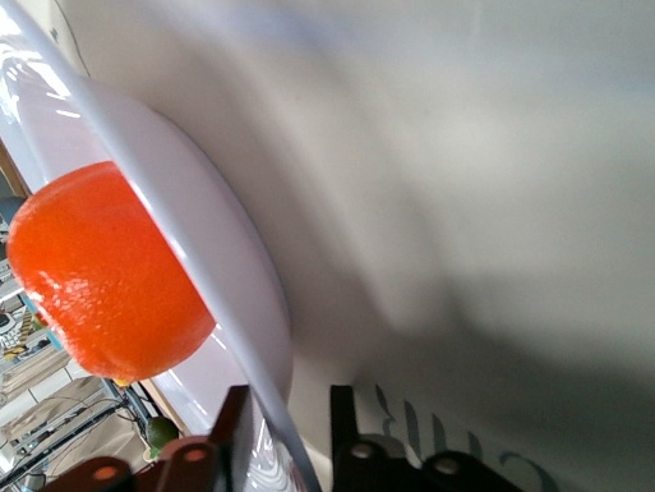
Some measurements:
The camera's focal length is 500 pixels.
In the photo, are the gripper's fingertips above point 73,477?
Yes.
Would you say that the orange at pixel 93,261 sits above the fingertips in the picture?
Yes.
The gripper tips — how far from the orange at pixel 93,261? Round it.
8 cm.
